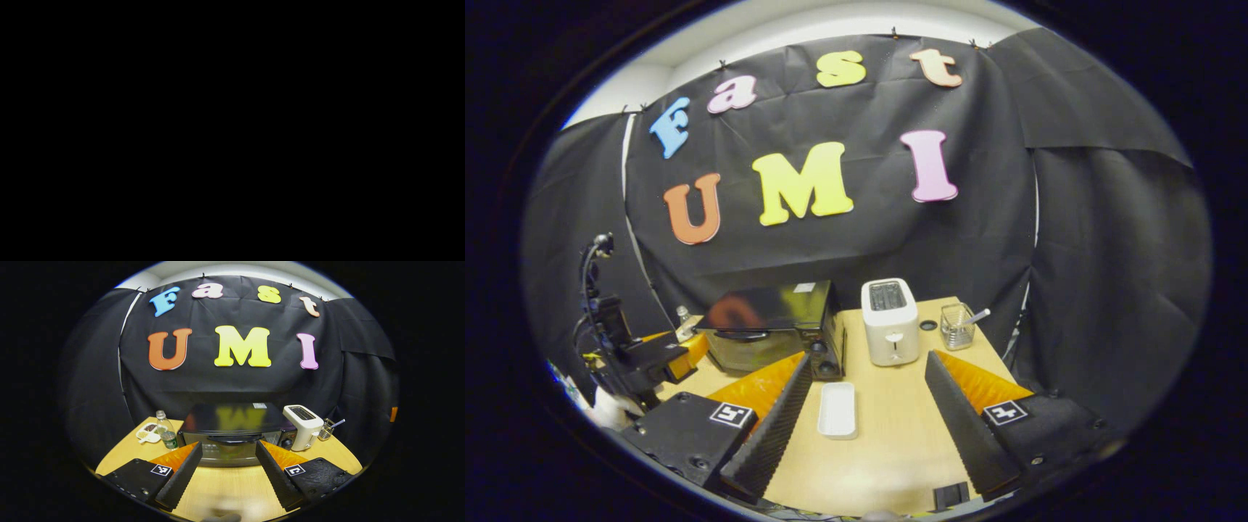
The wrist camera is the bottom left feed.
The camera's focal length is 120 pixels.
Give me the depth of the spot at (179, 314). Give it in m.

Roughly 0.512 metres.

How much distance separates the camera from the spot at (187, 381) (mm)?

Depth: 637 millimetres.

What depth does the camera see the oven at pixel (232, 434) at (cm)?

It's 25.2 centimetres away.

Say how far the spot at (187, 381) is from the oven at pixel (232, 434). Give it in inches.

About 19.6 inches, straight-line.

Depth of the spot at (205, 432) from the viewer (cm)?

It's roughly 25.2 centimetres from the lens.

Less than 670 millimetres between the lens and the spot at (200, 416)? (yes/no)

yes

